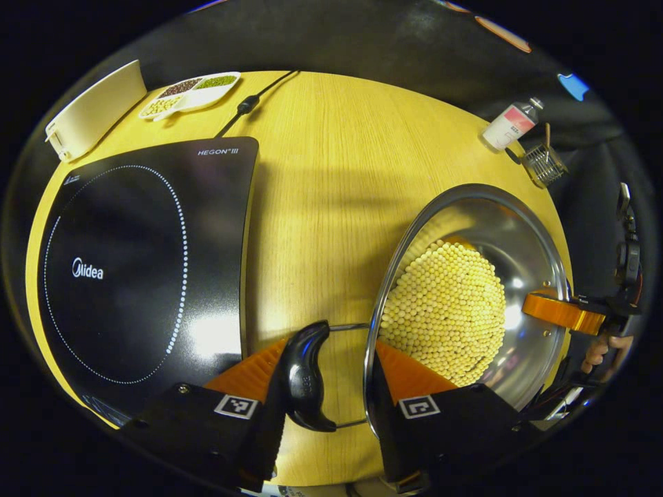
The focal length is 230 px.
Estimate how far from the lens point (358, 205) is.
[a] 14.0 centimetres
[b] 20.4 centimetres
[b] 20.4 centimetres
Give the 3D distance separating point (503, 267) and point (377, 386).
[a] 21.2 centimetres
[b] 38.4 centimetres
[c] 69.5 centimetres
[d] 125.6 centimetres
[a] 21.2 centimetres
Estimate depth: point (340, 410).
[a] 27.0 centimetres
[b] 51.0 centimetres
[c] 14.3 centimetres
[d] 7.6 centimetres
[c] 14.3 centimetres
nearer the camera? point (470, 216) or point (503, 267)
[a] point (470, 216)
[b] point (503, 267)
[a] point (470, 216)
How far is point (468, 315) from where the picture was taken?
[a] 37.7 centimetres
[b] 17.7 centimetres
[b] 17.7 centimetres
